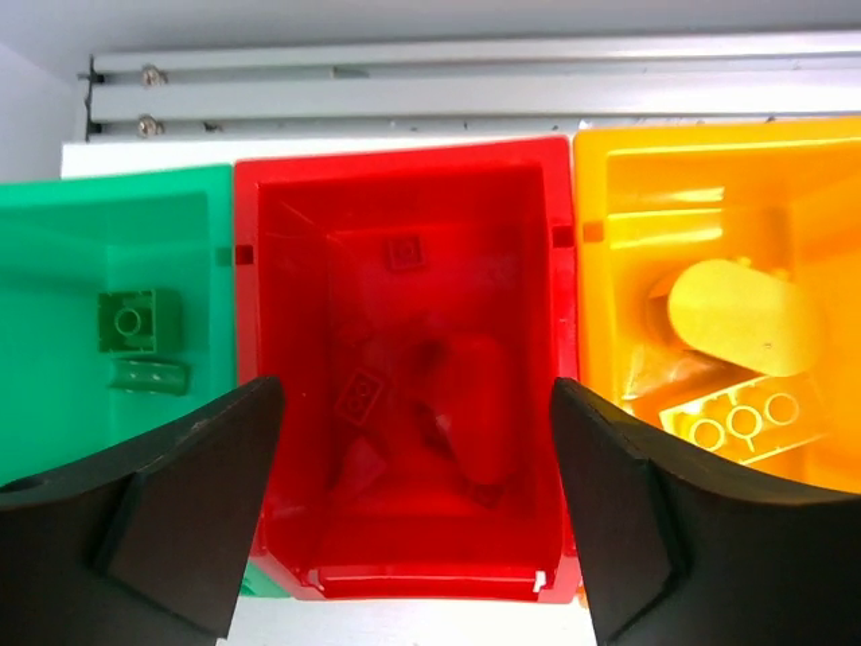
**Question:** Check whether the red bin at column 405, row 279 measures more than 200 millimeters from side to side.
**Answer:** nope

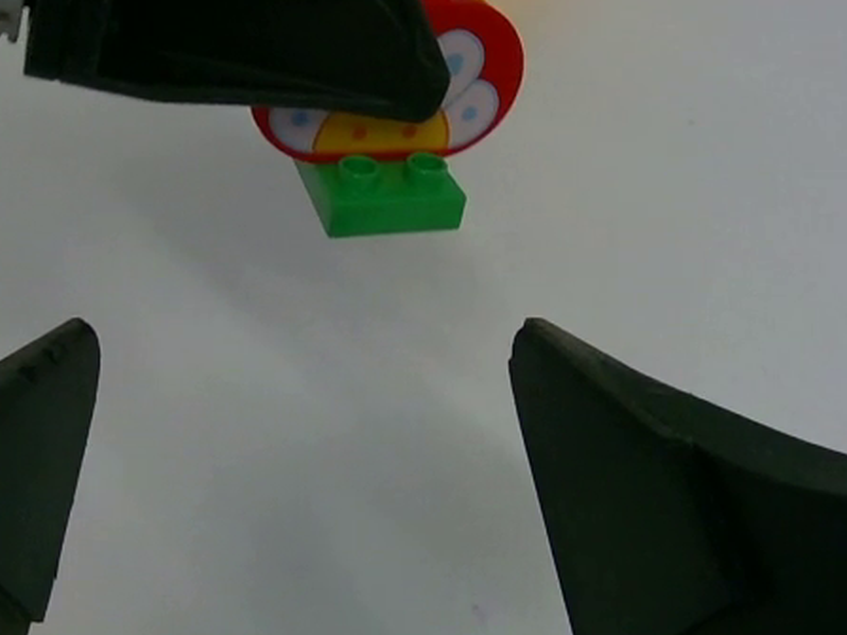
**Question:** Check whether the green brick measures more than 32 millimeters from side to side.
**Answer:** nope

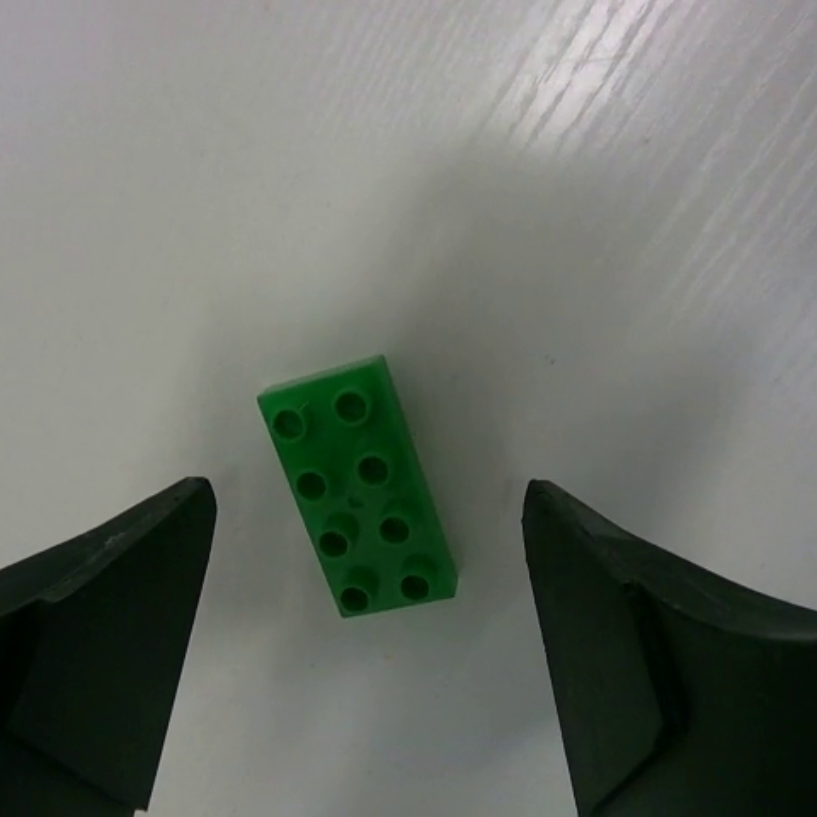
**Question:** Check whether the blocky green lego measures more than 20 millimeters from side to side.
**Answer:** yep

